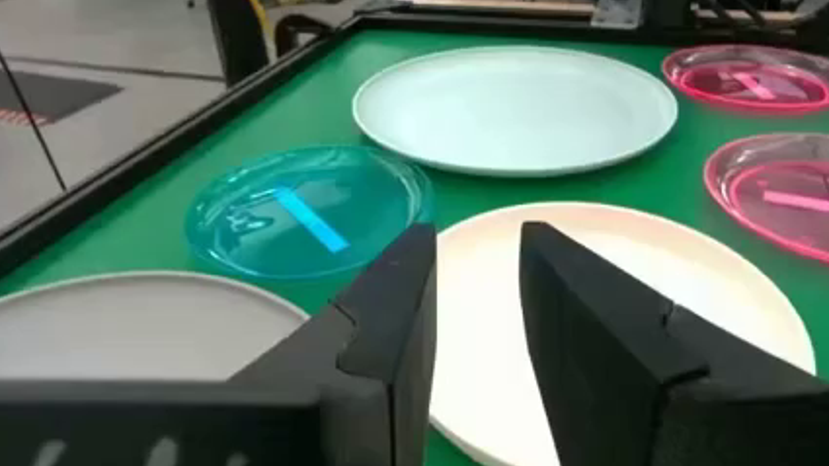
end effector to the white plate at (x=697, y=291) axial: 18 cm
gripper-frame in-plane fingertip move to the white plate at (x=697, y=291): right 13 cm / down 12 cm
